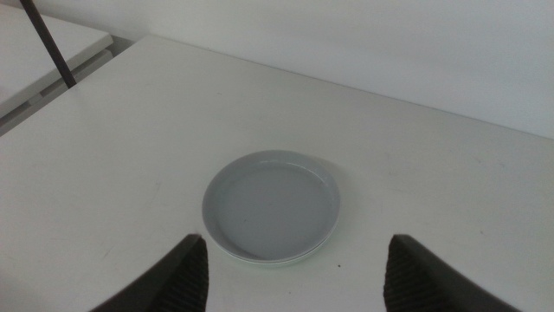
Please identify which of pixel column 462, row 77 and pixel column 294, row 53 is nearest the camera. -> pixel column 462, row 77
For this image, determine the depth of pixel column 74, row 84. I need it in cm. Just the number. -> 79.4
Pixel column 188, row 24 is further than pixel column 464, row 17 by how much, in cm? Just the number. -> 29.5
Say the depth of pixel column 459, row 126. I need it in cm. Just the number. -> 62.6
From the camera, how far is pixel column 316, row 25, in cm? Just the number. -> 67.9
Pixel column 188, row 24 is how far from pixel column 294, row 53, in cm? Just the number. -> 26.0
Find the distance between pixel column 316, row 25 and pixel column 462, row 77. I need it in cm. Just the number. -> 25.2
